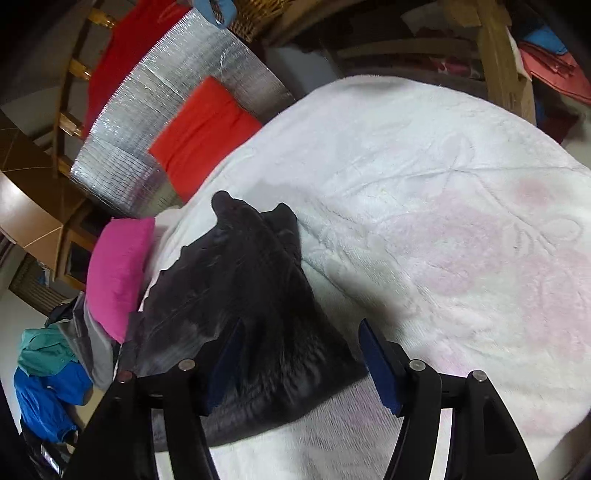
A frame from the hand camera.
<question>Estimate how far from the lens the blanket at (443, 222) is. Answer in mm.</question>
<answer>151 millimeters</answer>
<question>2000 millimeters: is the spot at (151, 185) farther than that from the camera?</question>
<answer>no</answer>
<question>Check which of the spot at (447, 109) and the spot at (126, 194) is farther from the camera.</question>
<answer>the spot at (126, 194)</answer>
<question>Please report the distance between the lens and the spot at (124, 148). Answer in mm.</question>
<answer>712 millimeters</answer>
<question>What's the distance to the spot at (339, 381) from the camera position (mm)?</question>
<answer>122 millimeters</answer>
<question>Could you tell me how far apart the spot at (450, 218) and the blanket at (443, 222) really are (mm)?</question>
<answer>7 millimeters</answer>
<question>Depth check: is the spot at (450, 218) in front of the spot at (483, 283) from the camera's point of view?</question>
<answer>no</answer>
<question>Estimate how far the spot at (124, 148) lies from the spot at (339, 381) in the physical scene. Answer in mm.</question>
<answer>1147 millimeters</answer>
